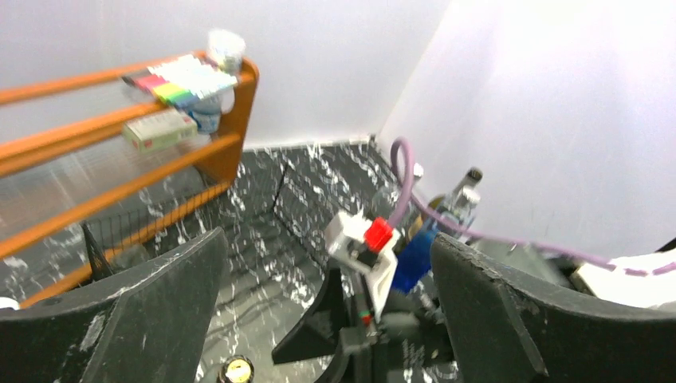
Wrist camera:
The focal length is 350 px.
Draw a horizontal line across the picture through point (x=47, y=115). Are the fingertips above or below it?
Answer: below
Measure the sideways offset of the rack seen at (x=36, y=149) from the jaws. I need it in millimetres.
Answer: 302 left
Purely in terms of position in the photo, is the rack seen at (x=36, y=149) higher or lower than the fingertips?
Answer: higher
